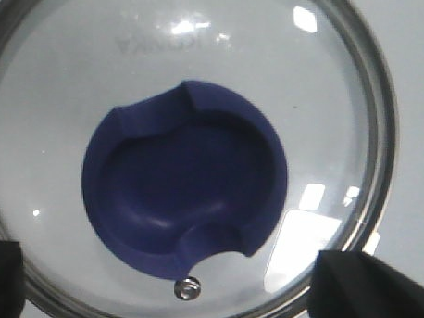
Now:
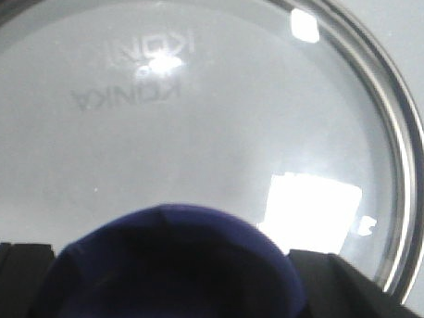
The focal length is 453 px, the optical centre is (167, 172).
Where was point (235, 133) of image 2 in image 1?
[247, 69]
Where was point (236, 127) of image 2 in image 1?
[248, 63]
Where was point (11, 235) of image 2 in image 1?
[59, 148]
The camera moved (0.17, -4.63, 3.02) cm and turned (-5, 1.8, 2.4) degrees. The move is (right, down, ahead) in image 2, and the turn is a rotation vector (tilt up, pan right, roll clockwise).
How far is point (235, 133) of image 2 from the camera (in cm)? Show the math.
Same point in image 1: (247, 69)
Lens distortion: small
Corrected for the turn = (247, 69) rotated by (5, -1.8, -2.4) degrees = (229, 24)
Parallax in y = 24 − 133 = -109 px
Pixels from centre = 24 − 172 = -148 px
Depth = (focal length × move down − pixels from centre × move ahead) ÷ parallax = (453 × (-4.63) − (-148) × 3.02) ÷ (-109) = (-2097.39 − (-446.96)) ÷ (-109) = -1650.43 ÷ (-109) = 15.1 cm
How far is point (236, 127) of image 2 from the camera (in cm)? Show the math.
Same point in image 1: (248, 63)
Lens distortion: small
Corrected for the turn = (248, 63) rotated by (5, -1.8, -2.4) degrees = (230, 18)
Parallax in y = 18 − 127 = -109 px
Pixels from centre = 18 − 172 = -154 px
Depth = (focal length × move down − pixels from centre × move ahead) ÷ parallax = (453 × (-4.63) − (-154) × 3.02) ÷ (-109) = (-2097.39 − (-465.08)) ÷ (-109) = -1632.31 ÷ (-109) = 15.0 cm
